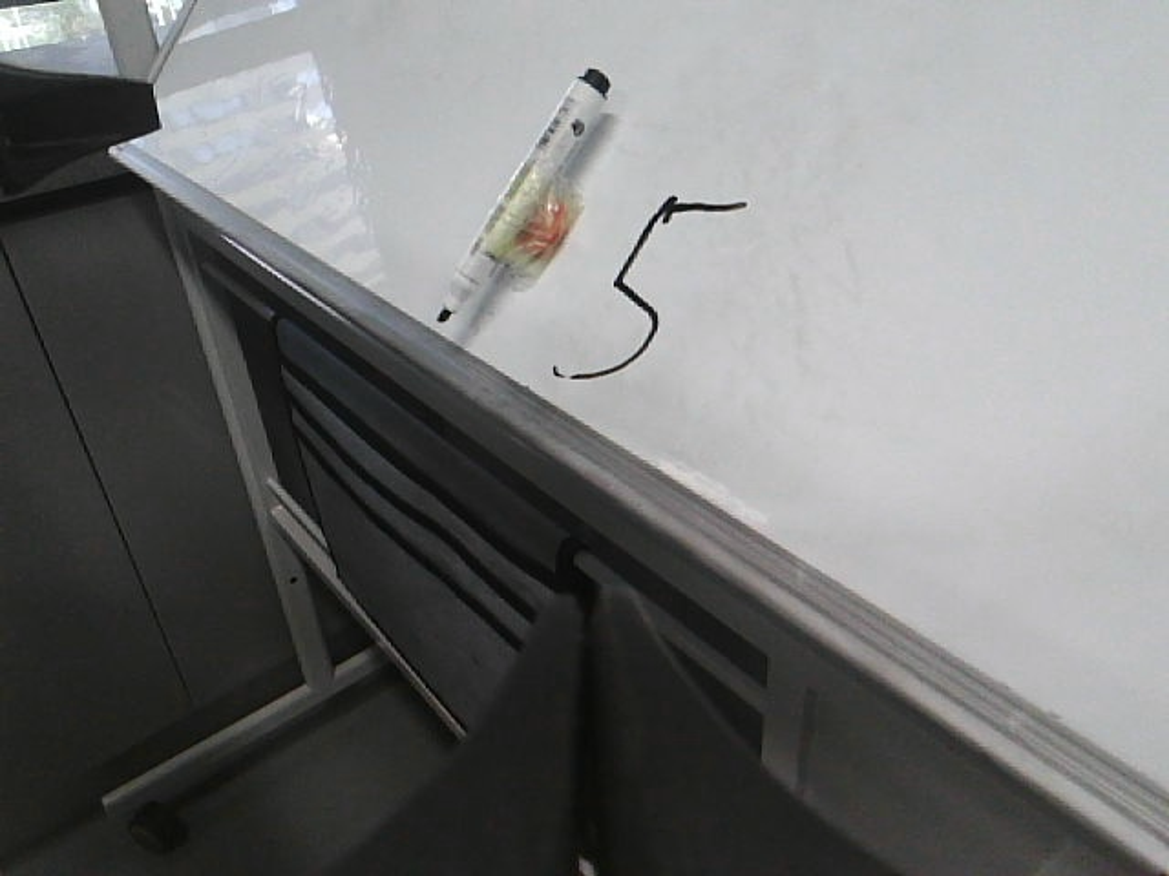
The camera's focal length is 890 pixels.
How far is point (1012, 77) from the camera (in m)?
0.294
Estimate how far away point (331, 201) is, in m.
0.549
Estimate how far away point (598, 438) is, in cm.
36.3
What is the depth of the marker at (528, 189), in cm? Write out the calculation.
True size ≈ 12.8 cm
Opposite edges: (448, 318), (602, 74)
Apparent size = sqrt((602 - 448)^2 + (318 - 74)^2) = 289 px
Depth = focal length * true size / apparent size = 890 * 12.8 / 289 = 39.4 cm
